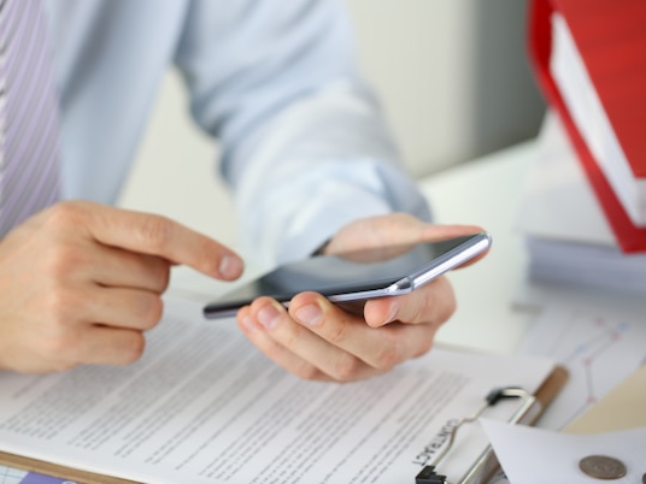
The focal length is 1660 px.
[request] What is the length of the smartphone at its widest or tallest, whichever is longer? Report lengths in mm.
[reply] It comes to about 145mm.
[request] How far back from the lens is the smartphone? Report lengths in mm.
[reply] The smartphone sits about 845mm away.
